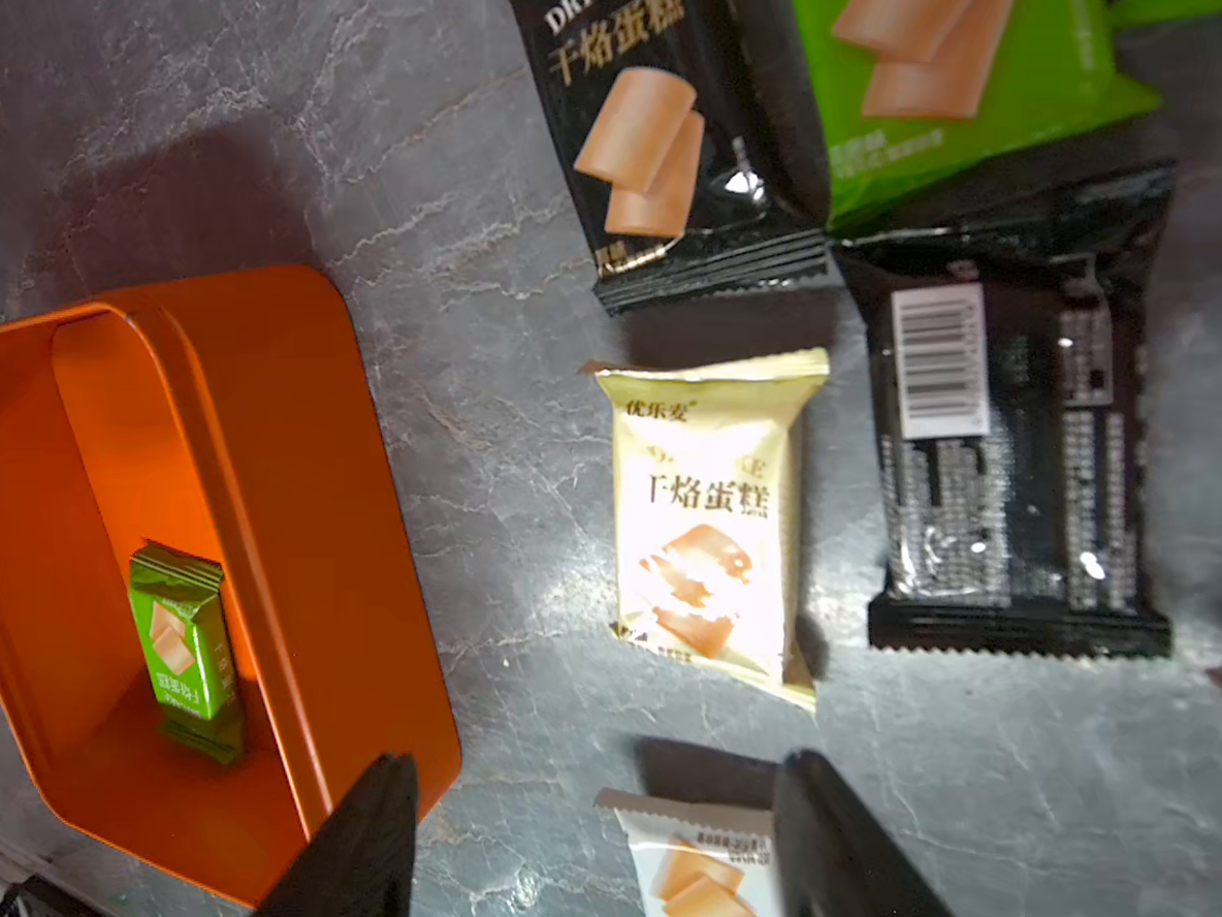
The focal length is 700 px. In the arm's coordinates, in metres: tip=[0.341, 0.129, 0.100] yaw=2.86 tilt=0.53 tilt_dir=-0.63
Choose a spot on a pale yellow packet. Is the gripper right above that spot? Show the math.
Pale yellow packet: at (706, 448)
Where the gripper would land: (753, 556)
Error right in the picture: about -0.011 m
Error up in the picture: about 0.022 m
Picture right, in the arm's axes = (cos(yaw), sin(yaw)) = (cos(2.86), sin(2.86)) = (-0.961, 0.278)
Picture up, in the arm's axes = (-sin(yaw), cos(yaw)) = (-0.278, -0.961)
Move = error right * picture right + error up * picture up = -0.011 * (-0.961, 0.278) + 0.022 * (-0.278, -0.961) = (0.004, -0.024) m
Target = tip + move = (0.341, 0.129) + (0.004, -0.024) = (0.345, 0.105) m
Length of the move = sqrt(0.004^2 + (-0.024)^2) = 0.024 m
Lined up (within 0.02 m)? 0.024 >= 0.02, so no
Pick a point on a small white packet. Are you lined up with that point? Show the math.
Small white packet: at (706, 852)
Where the gripper would land: (753, 556)
Error right in the picture: about -0.007 m
Error up in the picture: about -0.086 m
Picture right, in the arm's axes = (cos(yaw), sin(yaw)) = (cos(2.86), sin(2.86)) = (-0.961, 0.278)
Picture up, in the arm's axes = (-sin(yaw), cos(yaw)) = (-0.278, -0.961)
Move = error right * picture right + error up * picture up = -0.007 * (-0.961, 0.278) + (-0.086) * (-0.278, -0.961) = (0.031, 0.081) m
Target = tip + move = (0.341, 0.129) + (0.031, 0.081) = (0.372, 0.210) m
Length of the move = sqrt(0.031^2 + 0.081^2) = 0.087 m
Lined up (within 0.02 m)? 0.087 >= 0.02, so no
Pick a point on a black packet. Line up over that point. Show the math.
Black packet: at (1002, 302)
Where the gripper would land: (753, 556)
Error right in the picture: about 0.041 m
Error up in the picture: about 0.057 m
Picture right, in the arm's axes = (cos(yaw), sin(yaw)) = (cos(2.86), sin(2.86)) = (-0.961, 0.278)
Picture up, in the arm's axes = (-sin(yaw), cos(yaw)) = (-0.278, -0.961)
Move = error right * picture right + error up * picture up = 0.041 * (-0.961, 0.278) + 0.057 * (-0.278, -0.961) = (-0.055, -0.043) m
Target = tip + move = (0.341, 0.129) + (-0.055, -0.043) = (0.286, 0.086) m
Length of the move = sqrt((-0.055)^2 + (-0.043)^2) = 0.070 m
Lined up before moving (within 0.02 m)? 0.070 >= 0.02, so no
